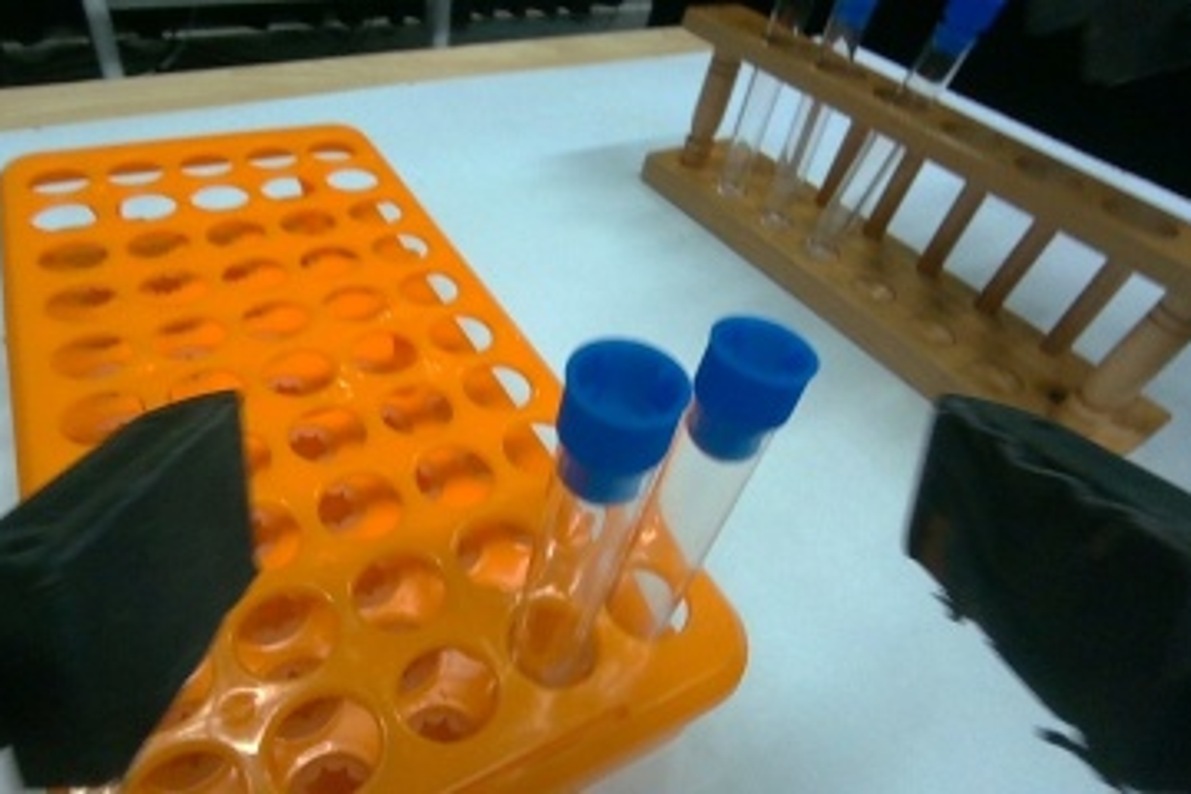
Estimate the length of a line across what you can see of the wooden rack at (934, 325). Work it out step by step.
Actual size ≈ 21.3 cm
Edge pixels: (693, 133), (1167, 361)
Size in the image = √((1167 - 693)² + (361 - 133)²) = 526 px
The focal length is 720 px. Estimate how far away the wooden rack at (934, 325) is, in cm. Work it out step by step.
Depth = focal length × actual size / size in the image = 720 × 21.3 / 526 = 29.2 cm
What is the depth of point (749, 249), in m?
0.337
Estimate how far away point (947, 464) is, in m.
0.081
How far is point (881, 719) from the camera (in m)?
0.187
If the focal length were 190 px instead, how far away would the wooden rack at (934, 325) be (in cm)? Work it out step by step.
Depth = focal length × actual size / size in the image = 190 × 21.3 / 526 = 7.7 cm
